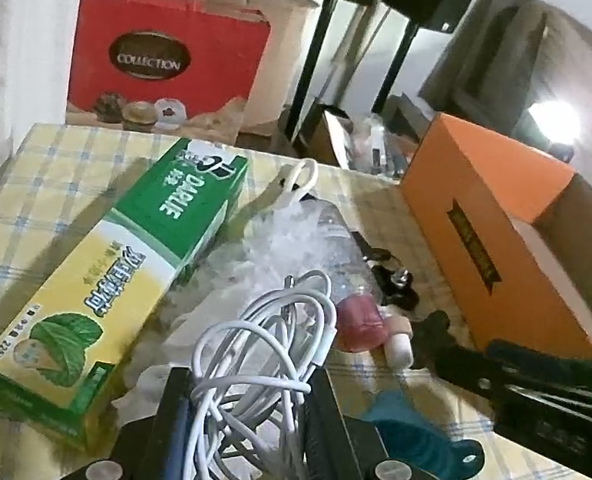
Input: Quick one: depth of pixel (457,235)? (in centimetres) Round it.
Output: Approximately 39 cm.
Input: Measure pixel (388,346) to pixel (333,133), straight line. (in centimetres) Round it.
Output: Approximately 58 cm.
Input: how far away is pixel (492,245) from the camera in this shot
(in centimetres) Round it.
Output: Approximately 34 cm.
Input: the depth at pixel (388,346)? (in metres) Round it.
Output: Approximately 0.30 m.
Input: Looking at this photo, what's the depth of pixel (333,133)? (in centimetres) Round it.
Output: Approximately 83 cm.
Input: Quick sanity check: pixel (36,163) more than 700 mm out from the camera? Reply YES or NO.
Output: NO.
